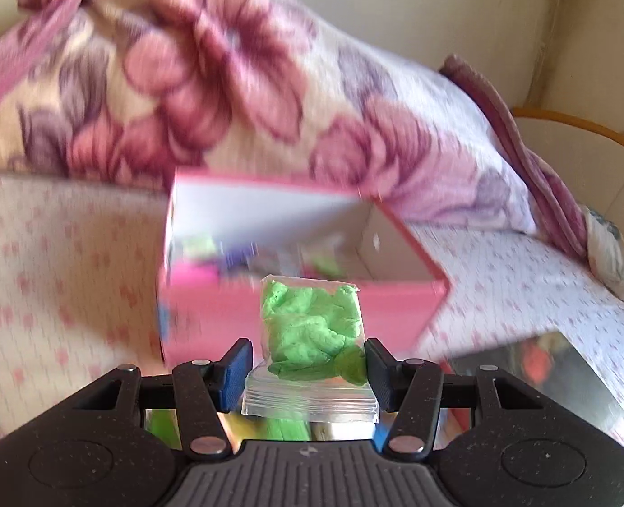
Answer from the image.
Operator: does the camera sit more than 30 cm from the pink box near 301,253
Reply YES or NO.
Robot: YES.
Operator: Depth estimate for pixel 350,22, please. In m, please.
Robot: Around 1.009 m.
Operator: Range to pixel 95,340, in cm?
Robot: Around 27.7 cm.
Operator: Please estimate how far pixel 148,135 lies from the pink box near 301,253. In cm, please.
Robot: Around 31.7 cm.
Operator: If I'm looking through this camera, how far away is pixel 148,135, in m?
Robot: Around 0.482 m.
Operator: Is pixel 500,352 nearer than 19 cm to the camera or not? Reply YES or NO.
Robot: NO.
